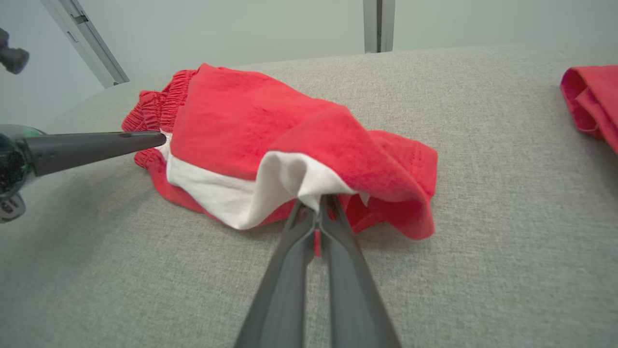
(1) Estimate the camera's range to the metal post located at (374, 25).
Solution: 25.4 in
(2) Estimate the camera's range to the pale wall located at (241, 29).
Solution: 29.1 in
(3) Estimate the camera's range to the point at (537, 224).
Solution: 5.1 in
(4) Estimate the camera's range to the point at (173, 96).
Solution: 8.9 in
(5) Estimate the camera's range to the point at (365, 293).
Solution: 2.4 in
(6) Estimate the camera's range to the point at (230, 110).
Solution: 6.6 in
